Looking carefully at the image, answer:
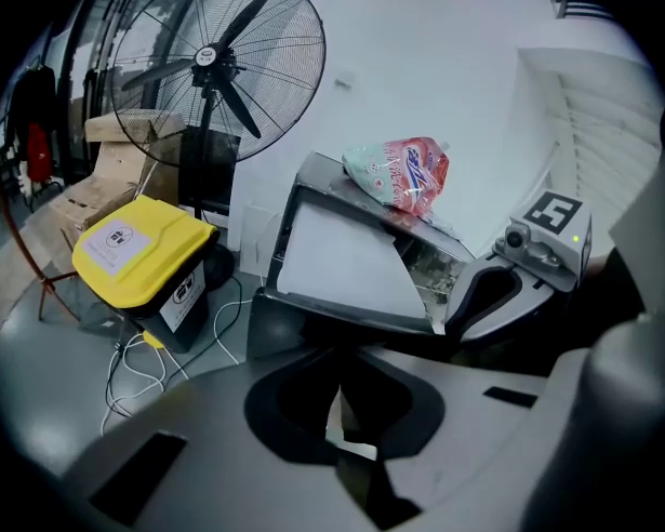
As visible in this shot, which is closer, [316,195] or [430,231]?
[316,195]

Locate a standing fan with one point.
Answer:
[220,69]

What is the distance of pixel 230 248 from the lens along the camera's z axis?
42.45 inches

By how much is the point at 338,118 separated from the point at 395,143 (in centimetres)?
59.2

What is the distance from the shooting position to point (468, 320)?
0.11 meters

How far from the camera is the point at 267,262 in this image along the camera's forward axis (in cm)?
97.4

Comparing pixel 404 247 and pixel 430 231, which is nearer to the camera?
pixel 404 247

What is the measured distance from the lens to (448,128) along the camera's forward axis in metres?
0.68

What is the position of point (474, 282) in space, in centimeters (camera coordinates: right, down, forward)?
(14.5, 1.8, 13.5)

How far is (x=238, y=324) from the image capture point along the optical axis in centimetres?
79.5

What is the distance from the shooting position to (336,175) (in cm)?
34.0

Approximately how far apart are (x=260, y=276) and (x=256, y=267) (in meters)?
0.08

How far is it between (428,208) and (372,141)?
0.61 metres

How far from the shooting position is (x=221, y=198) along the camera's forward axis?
1.18 metres

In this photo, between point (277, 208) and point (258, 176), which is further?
point (277, 208)

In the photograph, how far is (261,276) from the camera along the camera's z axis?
3.503 ft

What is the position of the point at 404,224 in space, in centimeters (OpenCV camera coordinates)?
(13.4, -7.7, 28.0)

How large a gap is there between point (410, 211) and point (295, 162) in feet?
2.33
